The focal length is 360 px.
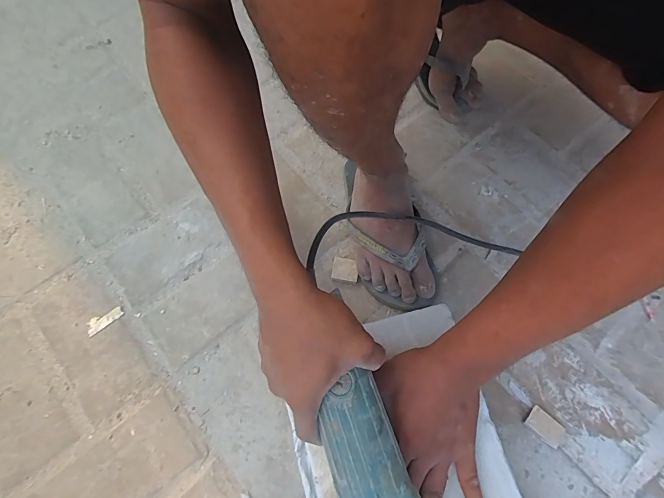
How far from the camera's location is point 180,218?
1.783ft

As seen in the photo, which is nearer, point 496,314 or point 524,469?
point 496,314

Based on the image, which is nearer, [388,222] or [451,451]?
[451,451]

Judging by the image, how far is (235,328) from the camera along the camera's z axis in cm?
48.6

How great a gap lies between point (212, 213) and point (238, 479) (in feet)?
1.171

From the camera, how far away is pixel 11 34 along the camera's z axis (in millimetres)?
698

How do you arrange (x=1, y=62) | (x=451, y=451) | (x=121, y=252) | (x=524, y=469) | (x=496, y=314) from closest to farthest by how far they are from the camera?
(x=496, y=314)
(x=451, y=451)
(x=524, y=469)
(x=121, y=252)
(x=1, y=62)

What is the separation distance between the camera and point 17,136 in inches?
23.75

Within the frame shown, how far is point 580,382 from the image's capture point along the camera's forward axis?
450mm

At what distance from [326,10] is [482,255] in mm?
434

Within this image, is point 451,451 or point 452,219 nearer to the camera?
point 451,451

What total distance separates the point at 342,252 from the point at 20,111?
0.610 metres

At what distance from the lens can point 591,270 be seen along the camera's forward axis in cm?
22.2

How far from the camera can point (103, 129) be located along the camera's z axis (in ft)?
1.994

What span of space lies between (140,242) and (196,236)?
0.083 metres

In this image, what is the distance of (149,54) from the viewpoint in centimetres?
28.1

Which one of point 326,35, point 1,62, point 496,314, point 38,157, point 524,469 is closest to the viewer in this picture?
point 326,35

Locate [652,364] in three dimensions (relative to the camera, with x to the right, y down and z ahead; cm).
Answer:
(40.7, 14.7, 45.7)

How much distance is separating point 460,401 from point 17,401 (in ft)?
1.733

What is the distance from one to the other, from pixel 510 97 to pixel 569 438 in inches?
20.55

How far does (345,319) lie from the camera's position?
27.5 cm

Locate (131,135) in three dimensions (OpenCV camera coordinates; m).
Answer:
(-0.334, -0.189, 0.602)

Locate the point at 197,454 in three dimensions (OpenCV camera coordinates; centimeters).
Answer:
(-16.0, 24.4, 42.8)
